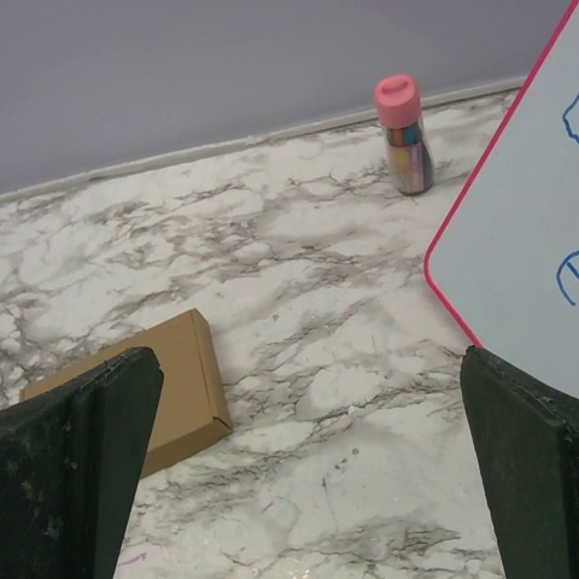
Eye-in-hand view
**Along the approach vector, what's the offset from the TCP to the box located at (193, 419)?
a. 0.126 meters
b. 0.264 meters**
a. 0.126 meters

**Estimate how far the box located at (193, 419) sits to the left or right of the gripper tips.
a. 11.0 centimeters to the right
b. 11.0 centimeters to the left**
b. 11.0 centimeters to the left

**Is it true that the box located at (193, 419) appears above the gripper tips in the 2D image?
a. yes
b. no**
b. no

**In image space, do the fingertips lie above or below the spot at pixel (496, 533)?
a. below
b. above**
b. above

